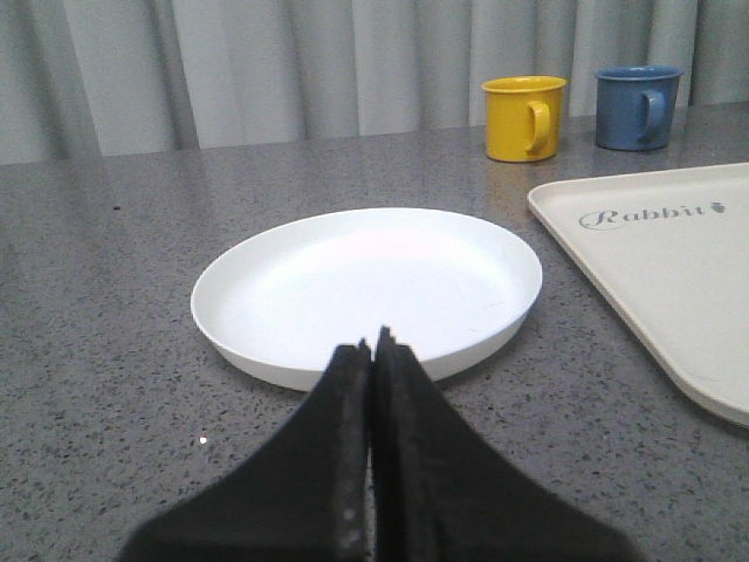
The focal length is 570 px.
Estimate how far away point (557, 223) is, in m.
0.399
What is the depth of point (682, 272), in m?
0.317
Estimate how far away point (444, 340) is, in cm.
27.6
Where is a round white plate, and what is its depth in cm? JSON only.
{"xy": [368, 290], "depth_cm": 33.1}
